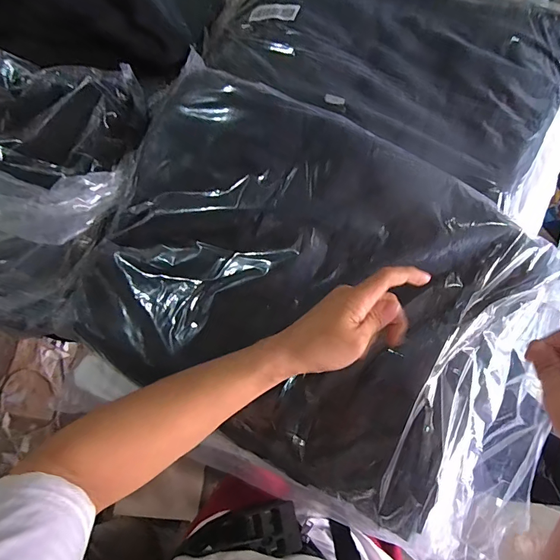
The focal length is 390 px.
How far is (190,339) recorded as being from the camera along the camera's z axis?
0.469 meters

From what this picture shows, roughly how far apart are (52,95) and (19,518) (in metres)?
0.574

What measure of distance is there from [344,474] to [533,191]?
0.467 meters

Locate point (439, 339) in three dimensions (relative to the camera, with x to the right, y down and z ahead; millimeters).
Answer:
(182, 69, 406)

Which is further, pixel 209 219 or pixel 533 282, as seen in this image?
pixel 209 219

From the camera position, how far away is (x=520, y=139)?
497mm

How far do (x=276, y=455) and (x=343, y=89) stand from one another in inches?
19.45

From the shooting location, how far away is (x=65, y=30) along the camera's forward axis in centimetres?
69.8

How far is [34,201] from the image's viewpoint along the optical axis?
52.2cm

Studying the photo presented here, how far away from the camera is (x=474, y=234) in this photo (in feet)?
1.429

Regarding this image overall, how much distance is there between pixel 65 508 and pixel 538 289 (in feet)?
1.649

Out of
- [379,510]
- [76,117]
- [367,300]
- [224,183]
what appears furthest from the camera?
[76,117]

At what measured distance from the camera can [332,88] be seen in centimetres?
56.9

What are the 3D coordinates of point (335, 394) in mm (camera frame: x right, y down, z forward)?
(66, 132, 420)

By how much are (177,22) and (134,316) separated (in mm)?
530

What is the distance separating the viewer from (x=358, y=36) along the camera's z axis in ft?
2.001

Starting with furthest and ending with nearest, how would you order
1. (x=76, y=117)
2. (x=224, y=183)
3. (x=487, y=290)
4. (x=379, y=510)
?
(x=76, y=117), (x=224, y=183), (x=487, y=290), (x=379, y=510)

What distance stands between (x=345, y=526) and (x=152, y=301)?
0.438 m

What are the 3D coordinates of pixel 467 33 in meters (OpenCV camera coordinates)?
(0.281, -0.359, 0.576)

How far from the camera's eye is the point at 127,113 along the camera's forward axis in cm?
59.5

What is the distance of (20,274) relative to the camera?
1.911 ft

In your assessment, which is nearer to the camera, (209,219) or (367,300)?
(367,300)
